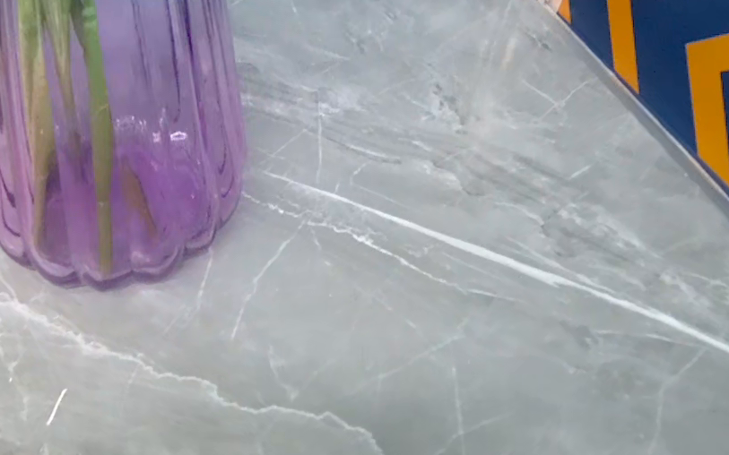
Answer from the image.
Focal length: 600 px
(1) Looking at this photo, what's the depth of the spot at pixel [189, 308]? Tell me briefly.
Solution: The spot at pixel [189, 308] appears at a camera distance of 0.226 metres.
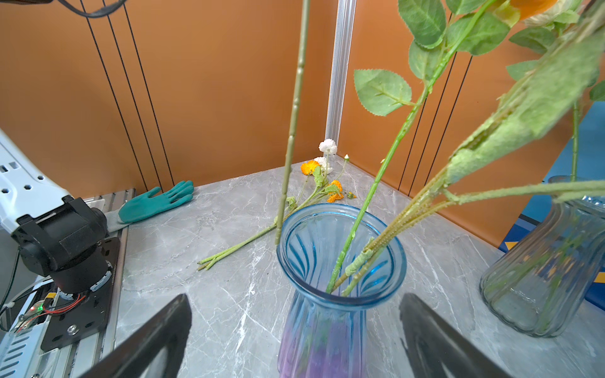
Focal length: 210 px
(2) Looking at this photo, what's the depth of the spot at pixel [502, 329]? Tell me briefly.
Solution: The spot at pixel [502, 329] appears at a camera distance of 0.338 metres.
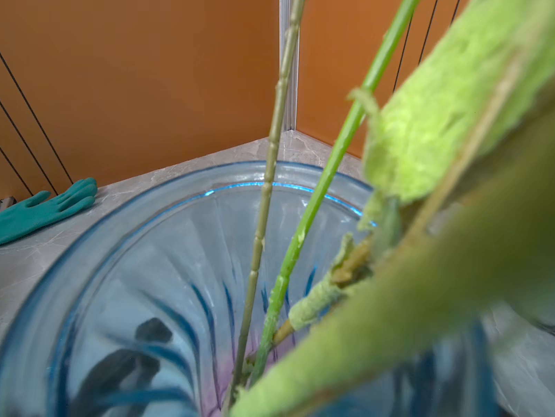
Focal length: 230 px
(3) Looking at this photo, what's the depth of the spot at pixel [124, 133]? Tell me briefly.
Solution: The spot at pixel [124, 133] appears at a camera distance of 0.553 metres.
